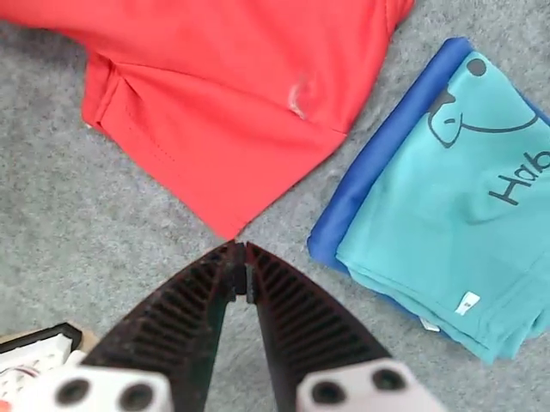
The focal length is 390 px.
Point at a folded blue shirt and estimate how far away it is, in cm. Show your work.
Location: (357, 194)
Edges: (323, 263), (448, 40)
Span in the image = √((448 - 323)² + (263 - 40)²) = 256 px
Actual span ≈ 15.4 cm
Depth = focal length × actual span / span in the image = 390 × 15.4 / 256 = 23.5 cm
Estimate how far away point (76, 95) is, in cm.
22.9
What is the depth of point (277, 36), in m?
0.22
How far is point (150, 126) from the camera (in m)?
0.24
